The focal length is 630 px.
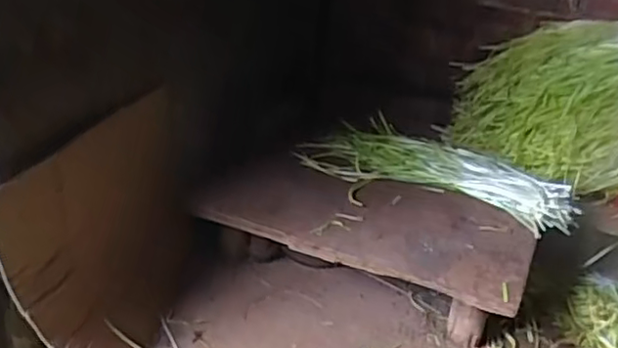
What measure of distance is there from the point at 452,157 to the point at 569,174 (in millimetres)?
342

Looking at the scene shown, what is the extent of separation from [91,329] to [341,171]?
2.279 ft

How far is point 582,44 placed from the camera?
1892 millimetres

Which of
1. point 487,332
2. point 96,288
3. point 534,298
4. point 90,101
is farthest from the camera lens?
point 534,298

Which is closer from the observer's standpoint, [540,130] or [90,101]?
[90,101]

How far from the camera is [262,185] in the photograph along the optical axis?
1372 mm

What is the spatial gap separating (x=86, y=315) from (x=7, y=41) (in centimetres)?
44.7

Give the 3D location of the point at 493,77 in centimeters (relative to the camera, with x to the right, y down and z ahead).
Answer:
(54.2, -28.3, 185.9)

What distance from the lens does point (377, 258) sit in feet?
3.71

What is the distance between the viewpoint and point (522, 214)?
4.623 feet

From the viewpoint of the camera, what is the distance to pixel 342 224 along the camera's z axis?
1.23 m

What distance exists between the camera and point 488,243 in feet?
4.19

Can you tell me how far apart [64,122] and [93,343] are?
0.34 m

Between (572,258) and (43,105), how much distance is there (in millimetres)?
1143

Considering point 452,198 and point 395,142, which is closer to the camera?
point 452,198

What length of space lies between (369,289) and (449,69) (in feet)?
2.98

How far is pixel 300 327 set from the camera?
46.39 inches

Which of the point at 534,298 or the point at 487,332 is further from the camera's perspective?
the point at 534,298

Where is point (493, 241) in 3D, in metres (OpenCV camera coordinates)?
(0.375, 0.138, 1.288)

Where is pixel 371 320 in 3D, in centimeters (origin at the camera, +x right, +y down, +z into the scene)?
(12.2, 28.8, 124.5)

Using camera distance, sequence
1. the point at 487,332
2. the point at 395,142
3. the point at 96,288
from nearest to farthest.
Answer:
the point at 96,288, the point at 487,332, the point at 395,142

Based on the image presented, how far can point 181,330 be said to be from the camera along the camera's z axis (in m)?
1.14

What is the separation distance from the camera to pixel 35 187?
3.088 feet
